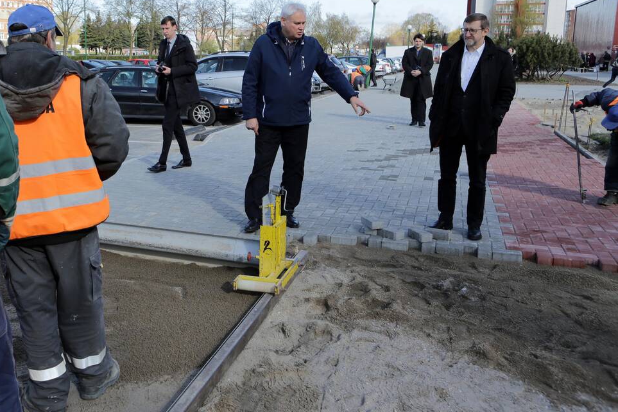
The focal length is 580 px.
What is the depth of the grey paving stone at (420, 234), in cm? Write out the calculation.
Endpoints: (408, 228), (432, 241)
Real size ≈ 24.3 cm
Apparent size = √((432 - 408)² + (241 - 228)²) = 27 px
Distance from the camera = focal length · real size / apparent size = 580 · 24.3 / 27 = 522.0 cm
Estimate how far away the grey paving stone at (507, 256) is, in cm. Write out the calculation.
Endpoints: (492, 254), (522, 256)
Real size ≈ 25.6 cm
Apparent size = √((522 - 492)² + (256 - 254)²) = 30 px
Distance from the camera = focal length · real size / apparent size = 580 · 25.6 / 30 = 494.9 cm
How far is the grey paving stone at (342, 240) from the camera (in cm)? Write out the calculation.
Endpoints: (330, 238), (357, 240)
Real size ≈ 25.2 cm
Apparent size = √((357 - 330)² + (240 - 238)²) = 27 px
Distance from the camera = focal length · real size / apparent size = 580 · 25.2 / 27 = 541.3 cm
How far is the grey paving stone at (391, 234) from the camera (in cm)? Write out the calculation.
Endpoints: (378, 231), (405, 235)
Real size ≈ 24.8 cm
Apparent size = √((405 - 378)² + (235 - 231)²) = 27 px
Distance from the camera = focal length · real size / apparent size = 580 · 24.8 / 27 = 532.7 cm
